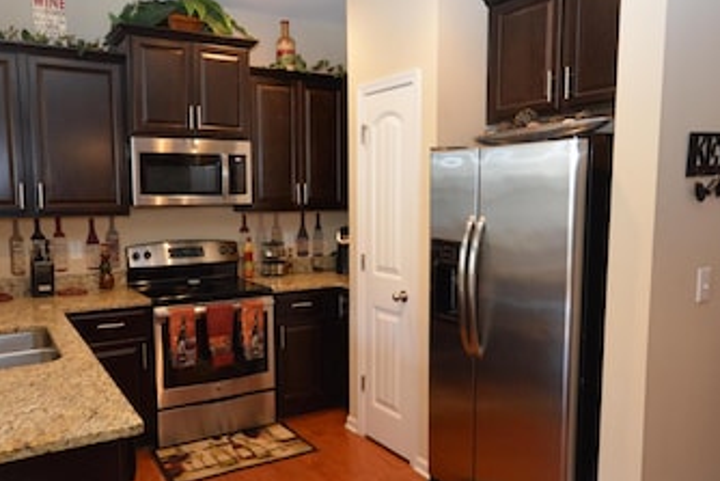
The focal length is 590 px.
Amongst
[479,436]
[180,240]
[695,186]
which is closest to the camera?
[695,186]

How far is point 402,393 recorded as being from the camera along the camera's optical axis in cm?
318

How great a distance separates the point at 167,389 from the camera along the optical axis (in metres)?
3.30

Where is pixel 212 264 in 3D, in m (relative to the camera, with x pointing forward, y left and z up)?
(3.92, 1.00, -0.16)

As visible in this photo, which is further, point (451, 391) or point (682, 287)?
point (451, 391)

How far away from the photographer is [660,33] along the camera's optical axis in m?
1.91

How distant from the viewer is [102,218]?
3.68m

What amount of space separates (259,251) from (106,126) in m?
1.39

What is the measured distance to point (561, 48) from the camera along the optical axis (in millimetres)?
2484

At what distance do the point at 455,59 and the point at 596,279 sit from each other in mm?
1290

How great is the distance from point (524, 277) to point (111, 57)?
2.59 meters

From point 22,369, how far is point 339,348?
7.23 feet

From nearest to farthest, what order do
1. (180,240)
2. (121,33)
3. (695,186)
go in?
(695,186) → (121,33) → (180,240)

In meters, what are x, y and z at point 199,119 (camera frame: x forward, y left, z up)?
(3.51, 0.98, 0.73)

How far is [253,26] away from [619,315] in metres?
3.19

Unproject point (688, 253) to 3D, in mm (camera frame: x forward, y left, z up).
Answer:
(2102, -1154, -44)

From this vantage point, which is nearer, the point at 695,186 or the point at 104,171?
the point at 695,186

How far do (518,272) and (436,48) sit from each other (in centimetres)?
118

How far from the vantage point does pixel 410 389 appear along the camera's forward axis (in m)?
3.12

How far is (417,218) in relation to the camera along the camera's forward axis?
3.00 m

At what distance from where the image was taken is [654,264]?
1994mm

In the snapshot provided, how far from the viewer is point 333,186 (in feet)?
13.5

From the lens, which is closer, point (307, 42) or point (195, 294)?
point (195, 294)
